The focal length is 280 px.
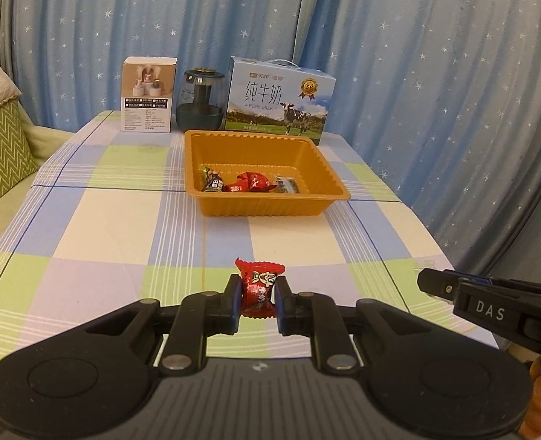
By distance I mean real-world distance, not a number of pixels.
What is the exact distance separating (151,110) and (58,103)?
2.643 feet

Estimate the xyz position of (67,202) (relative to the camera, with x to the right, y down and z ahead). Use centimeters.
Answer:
(-35.0, -2.9, 39.2)

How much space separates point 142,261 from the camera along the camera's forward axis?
35.1cm

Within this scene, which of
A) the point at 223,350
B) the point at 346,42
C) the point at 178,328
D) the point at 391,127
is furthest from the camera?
the point at 391,127

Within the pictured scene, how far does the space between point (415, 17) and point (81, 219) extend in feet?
3.52

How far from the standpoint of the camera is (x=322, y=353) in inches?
2.58

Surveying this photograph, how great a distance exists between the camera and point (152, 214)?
424 millimetres

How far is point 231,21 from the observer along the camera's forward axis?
2.575 ft

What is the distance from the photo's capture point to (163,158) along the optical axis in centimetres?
56.3

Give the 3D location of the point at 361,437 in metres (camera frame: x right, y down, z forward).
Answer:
(0.017, 0.040, 0.038)

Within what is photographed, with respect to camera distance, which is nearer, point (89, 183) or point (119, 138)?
point (89, 183)

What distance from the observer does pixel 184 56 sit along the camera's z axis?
0.84 metres

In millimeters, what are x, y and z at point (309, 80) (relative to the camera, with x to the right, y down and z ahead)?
(105, -360, 662)

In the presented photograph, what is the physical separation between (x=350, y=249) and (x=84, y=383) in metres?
0.45

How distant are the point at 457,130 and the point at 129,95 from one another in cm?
115.8

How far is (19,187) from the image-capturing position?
2.659 feet

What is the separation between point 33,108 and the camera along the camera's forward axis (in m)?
0.95

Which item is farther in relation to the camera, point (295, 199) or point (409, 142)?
point (409, 142)

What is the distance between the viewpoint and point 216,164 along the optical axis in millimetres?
568

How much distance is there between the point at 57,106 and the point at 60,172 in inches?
34.69

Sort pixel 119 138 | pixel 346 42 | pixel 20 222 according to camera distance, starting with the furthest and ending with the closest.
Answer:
pixel 346 42
pixel 119 138
pixel 20 222

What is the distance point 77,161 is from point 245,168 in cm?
37.0

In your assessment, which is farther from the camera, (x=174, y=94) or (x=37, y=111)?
(x=37, y=111)
